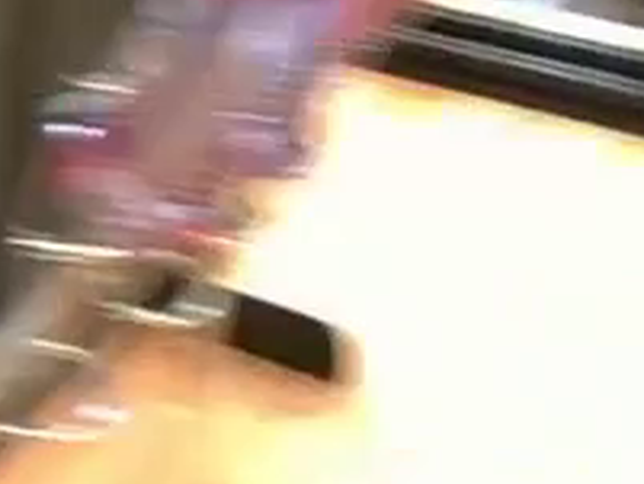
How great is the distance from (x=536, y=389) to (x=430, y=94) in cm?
25.2

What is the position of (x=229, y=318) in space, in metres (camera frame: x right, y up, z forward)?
(-0.031, -0.025, 0.344)

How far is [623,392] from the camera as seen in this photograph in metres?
0.362

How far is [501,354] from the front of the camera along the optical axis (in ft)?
1.214

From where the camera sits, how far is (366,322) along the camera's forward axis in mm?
371

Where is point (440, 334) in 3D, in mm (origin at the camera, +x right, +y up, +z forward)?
(39, -33, 373)

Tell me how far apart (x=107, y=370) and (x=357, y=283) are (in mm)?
111

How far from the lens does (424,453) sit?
31.4 centimetres

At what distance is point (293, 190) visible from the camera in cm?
45.1

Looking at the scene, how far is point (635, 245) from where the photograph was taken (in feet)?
1.507

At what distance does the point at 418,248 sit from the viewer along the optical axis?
1.397ft

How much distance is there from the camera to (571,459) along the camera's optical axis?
32.5 centimetres

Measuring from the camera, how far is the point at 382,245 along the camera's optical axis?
0.424 meters

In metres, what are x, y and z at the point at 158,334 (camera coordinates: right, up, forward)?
(-0.054, -0.030, 0.341)
